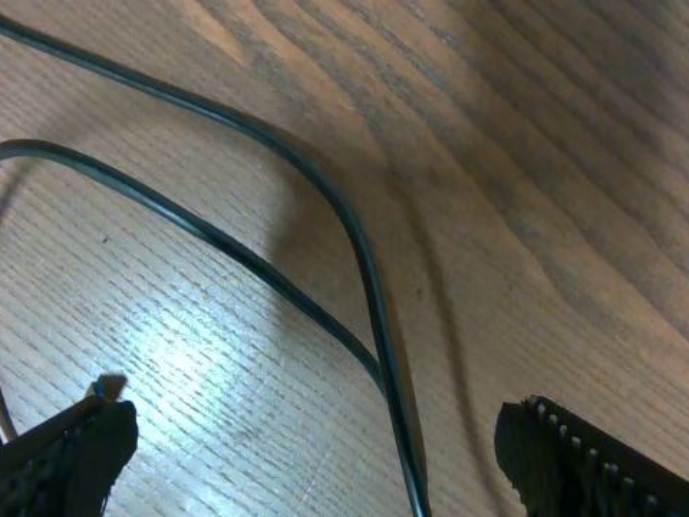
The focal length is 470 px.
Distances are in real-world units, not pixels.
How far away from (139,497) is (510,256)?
0.540ft

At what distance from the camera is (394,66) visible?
16.1cm

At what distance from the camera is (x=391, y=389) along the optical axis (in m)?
0.171

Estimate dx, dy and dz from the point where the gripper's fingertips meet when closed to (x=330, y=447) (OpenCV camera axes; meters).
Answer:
(0.001, 0.036, 0.078)

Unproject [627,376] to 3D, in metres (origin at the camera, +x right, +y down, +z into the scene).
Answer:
(0.103, 0.043, 0.174)

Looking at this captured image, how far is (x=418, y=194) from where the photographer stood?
16.5 cm

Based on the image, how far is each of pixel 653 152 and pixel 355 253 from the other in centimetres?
11.0

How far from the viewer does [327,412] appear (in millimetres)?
172

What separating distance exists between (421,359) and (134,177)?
0.400ft

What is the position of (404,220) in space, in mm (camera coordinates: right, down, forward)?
(21, -13, 166)

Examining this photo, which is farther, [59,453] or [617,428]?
[617,428]

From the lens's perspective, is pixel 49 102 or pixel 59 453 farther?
pixel 49 102

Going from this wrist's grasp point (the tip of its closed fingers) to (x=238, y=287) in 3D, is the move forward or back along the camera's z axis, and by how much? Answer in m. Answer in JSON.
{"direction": "forward", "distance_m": 0.071}

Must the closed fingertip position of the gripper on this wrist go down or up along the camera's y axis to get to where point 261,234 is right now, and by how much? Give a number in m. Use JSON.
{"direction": "up", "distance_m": 0.042}

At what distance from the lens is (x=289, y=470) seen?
173 millimetres

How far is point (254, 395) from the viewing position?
0.557ft

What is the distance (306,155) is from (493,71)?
70 mm

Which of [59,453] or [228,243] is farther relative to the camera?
[228,243]

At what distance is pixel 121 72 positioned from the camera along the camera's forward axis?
15.7cm

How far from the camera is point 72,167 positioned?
0.160m

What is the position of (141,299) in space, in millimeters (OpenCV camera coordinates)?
(-74, 15, 165)

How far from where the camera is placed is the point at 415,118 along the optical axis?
163 millimetres

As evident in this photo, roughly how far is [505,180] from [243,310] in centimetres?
10.4

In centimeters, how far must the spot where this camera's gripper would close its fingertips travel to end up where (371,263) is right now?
8.0
